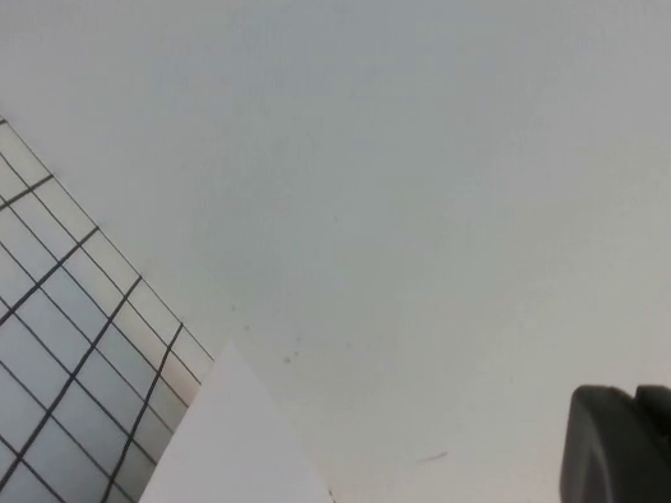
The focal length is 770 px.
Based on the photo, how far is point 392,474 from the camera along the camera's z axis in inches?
25.32

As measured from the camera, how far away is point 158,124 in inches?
21.10

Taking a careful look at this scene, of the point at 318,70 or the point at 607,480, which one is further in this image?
the point at 318,70

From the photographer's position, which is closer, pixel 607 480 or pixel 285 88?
pixel 607 480

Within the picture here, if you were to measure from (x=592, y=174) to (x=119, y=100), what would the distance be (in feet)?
1.059

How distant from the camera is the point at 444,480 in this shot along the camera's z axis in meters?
0.645

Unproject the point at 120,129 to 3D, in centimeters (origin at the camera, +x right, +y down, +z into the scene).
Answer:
(-15.1, -8.6, 54.0)

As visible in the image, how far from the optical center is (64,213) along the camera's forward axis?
54.8cm

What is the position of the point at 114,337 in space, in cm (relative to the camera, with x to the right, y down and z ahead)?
(-14.4, 5.6, 50.2)

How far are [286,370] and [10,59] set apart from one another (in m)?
0.301

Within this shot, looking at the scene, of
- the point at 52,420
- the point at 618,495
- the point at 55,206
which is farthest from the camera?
the point at 55,206

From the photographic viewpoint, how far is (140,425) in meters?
0.462

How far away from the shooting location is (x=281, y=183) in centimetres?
54.4

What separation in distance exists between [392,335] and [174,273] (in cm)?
17.2

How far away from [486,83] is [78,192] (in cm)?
29.7

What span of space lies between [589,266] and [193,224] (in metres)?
0.284

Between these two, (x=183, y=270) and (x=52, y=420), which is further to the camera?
(x=183, y=270)

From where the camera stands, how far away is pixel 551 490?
0.636 meters

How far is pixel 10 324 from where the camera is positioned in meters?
0.416

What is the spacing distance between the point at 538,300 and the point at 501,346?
0.048 meters

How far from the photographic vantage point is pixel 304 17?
1.582 feet

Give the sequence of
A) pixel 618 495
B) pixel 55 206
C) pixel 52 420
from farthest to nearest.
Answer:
pixel 55 206 > pixel 52 420 > pixel 618 495

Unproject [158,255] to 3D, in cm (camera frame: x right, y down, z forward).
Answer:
(-13.2, 0.3, 57.4)
